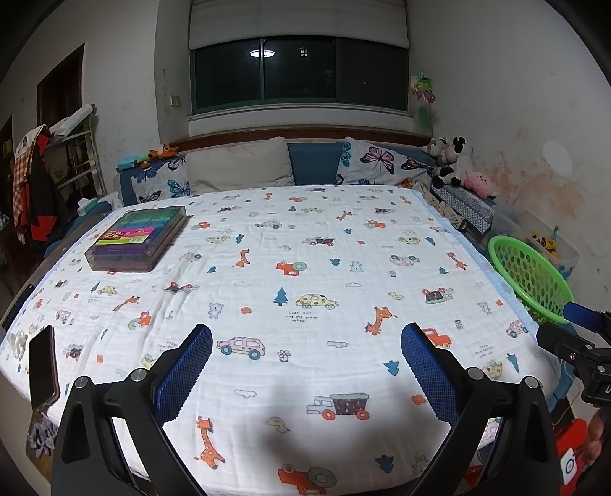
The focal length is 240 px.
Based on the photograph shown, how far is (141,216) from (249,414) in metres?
0.490

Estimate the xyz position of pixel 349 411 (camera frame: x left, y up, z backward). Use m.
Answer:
(-0.041, -0.137, -0.177)

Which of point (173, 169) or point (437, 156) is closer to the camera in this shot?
point (173, 169)

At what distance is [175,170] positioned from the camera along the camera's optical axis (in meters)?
1.164

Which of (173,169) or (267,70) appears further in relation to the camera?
(267,70)

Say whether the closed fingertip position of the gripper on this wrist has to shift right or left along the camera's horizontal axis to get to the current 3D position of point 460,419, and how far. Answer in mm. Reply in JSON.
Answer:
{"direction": "right", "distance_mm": 45}

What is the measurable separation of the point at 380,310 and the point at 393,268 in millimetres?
98

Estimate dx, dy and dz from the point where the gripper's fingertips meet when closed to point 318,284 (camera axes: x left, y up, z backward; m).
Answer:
(-0.019, 0.000, -0.192)

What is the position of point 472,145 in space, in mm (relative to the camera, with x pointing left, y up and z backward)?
(-1088, 737, -1095)

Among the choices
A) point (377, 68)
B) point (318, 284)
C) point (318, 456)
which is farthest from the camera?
point (377, 68)

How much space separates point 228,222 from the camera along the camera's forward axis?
48.9 centimetres

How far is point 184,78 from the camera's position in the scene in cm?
140.3

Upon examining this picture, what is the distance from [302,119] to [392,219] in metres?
1.713

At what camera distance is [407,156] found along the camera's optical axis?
1293 millimetres

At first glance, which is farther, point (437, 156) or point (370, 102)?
point (370, 102)

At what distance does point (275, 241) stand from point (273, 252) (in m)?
0.035

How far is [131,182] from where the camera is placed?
1.190 meters

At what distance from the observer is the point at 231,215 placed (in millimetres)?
516

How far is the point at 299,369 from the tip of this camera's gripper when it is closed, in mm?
115

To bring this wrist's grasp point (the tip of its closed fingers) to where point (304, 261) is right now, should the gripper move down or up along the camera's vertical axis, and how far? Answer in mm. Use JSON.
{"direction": "up", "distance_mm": 31}

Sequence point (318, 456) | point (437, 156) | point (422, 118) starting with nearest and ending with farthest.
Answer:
1. point (318, 456)
2. point (437, 156)
3. point (422, 118)

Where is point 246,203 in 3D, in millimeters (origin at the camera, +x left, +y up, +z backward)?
(147, 144, -577)

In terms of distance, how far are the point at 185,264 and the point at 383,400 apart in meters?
0.355

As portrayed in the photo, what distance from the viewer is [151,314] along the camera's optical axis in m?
0.268

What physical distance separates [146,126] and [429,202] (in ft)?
6.241

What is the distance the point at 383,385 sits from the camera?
0.646 ft

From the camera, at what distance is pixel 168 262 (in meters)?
0.374
